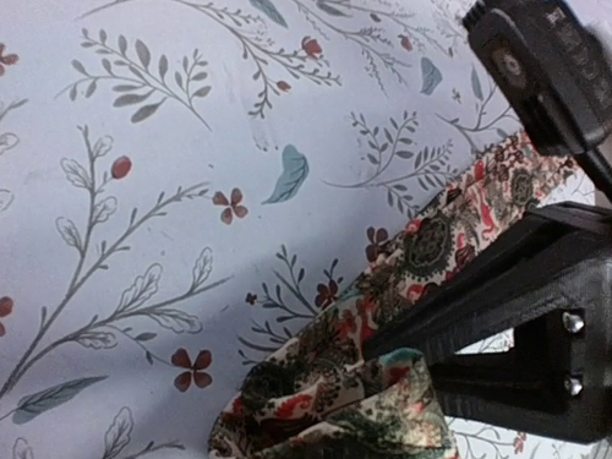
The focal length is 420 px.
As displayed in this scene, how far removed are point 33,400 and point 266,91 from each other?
0.436 feet

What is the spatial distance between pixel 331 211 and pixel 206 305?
6.3cm

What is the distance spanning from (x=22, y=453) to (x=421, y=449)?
10.5cm

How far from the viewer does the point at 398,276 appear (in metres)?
0.17

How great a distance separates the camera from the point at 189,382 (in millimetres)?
116

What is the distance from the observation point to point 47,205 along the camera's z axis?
0.10 metres

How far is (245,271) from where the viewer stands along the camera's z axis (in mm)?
136

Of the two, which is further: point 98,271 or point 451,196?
point 451,196

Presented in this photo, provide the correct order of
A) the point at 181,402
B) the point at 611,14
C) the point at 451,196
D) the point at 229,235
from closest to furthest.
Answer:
the point at 181,402, the point at 229,235, the point at 451,196, the point at 611,14

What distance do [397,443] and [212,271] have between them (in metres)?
0.07

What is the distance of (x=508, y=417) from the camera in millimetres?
113

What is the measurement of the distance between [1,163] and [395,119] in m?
0.17

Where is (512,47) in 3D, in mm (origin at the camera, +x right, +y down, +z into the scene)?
(57, -53, 101)

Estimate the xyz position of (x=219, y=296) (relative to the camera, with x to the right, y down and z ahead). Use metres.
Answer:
(-0.027, 0.021, 0.129)

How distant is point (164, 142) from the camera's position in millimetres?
128

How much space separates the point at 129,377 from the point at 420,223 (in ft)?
0.46

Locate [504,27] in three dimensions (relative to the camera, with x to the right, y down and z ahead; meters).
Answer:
(0.054, -0.057, 0.097)

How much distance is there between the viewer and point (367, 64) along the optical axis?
0.20 meters

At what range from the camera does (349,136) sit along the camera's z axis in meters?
0.18

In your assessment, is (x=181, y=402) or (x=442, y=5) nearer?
(x=181, y=402)

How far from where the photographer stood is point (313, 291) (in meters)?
0.15

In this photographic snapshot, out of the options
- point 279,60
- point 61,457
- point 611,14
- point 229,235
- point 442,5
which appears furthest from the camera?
point 611,14

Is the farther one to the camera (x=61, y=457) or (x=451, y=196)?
(x=451, y=196)
